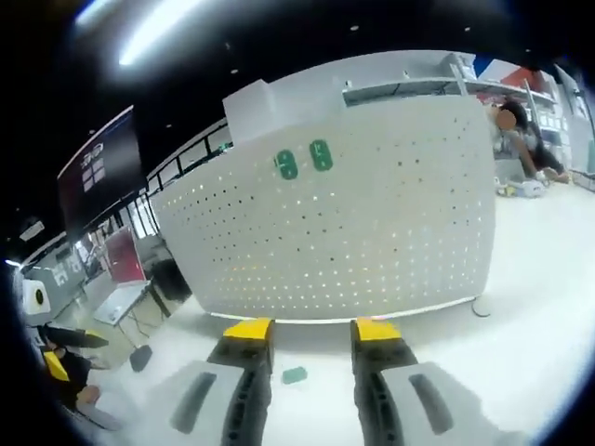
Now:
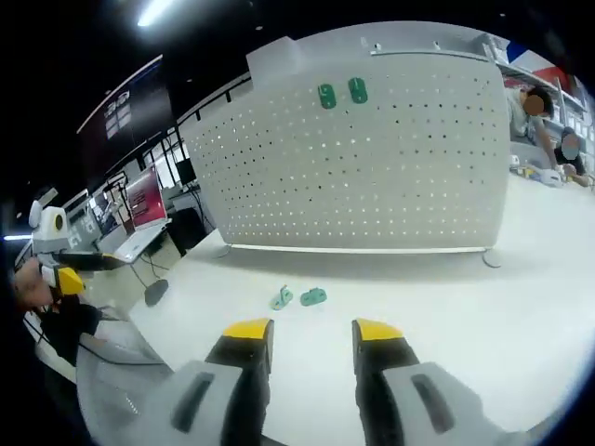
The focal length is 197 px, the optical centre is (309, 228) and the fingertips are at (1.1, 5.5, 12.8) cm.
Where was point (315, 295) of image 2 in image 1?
[297, 373]
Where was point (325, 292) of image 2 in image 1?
[306, 371]
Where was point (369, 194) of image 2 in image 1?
[344, 255]
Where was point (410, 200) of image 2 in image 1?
[387, 255]
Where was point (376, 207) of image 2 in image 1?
[353, 267]
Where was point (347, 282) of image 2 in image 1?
[329, 355]
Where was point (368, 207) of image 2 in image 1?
[344, 268]
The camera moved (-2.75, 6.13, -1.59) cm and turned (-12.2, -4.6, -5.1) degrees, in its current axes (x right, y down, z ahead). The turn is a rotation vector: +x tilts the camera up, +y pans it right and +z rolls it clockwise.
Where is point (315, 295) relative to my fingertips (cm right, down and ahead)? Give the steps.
Match in image 1: (297, 373)
Lens distortion: too large to triangulate
Estimated depth ≈ 32.9 cm
Right of the camera ≈ 1.1 cm
Down from the camera ≈ 11.6 cm
From the fingertips = (right, down, depth) - fingertips = (1.1, 11.6, 32.9) - (1.1, 5.5, 12.8) = (0.0, 6.1, 20.1) cm
Between the fingers? no
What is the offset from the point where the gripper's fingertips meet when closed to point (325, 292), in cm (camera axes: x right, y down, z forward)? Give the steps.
Match in image 1: (306, 371)
Lens distortion: too large to triangulate
Estimated depth ≈ 32.7 cm
Right of the camera ≈ 2.8 cm
Down from the camera ≈ 11.1 cm
From the fingertips = (right, down, depth) - fingertips = (2.8, 11.1, 32.7) - (1.1, 5.5, 12.8) = (1.7, 5.6, 19.9) cm
Between the fingers? no
